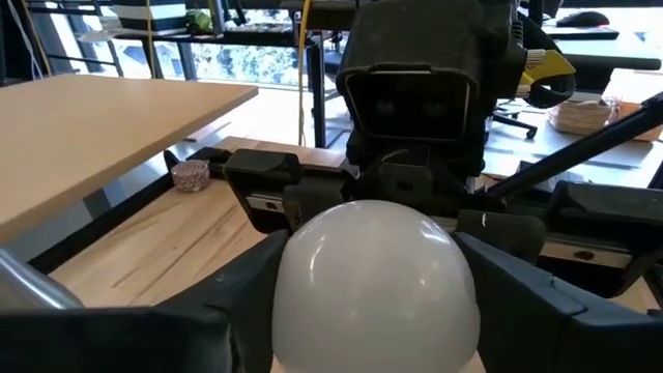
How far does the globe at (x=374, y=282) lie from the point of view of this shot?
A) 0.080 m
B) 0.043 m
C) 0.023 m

A

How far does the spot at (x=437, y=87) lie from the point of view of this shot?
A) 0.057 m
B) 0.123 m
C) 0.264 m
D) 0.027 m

B

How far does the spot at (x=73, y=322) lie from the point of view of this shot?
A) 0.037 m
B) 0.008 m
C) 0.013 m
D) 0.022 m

A

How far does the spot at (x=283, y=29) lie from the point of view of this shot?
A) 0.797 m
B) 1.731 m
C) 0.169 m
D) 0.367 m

B

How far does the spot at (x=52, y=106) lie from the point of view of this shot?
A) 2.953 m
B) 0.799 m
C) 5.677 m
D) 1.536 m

B

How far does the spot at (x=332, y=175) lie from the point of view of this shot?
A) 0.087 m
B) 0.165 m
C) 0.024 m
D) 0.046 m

B

